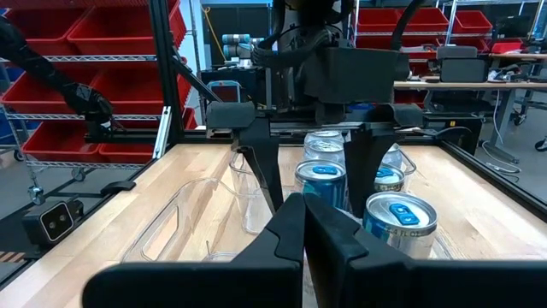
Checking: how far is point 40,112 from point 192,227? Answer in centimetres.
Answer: Approx. 206.9 centimetres.
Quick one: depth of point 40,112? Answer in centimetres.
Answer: Approx. 184.2 centimetres.
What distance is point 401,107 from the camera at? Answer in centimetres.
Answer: Approx. 23.3 centimetres.
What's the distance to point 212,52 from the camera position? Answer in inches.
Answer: Approx. 139.2 inches.
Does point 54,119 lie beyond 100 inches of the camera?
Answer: No.
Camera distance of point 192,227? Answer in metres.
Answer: Approx. 0.427 metres.
